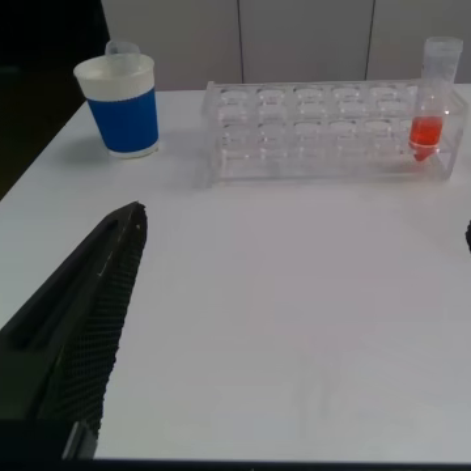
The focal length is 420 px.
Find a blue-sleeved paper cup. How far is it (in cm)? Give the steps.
Pixel: (119, 96)
Edge pixels: (90, 108), (154, 104)
Apparent span = sqrt((154 - 90)^2 + (108 - 104)^2) = 64 px
True span ≈ 6.3 cm
Depth = focal length * true span / apparent span = 420 * 6.3 / 64 = 41.3 cm
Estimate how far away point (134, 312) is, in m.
0.299
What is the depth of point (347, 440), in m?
0.227
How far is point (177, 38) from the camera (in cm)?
118.0
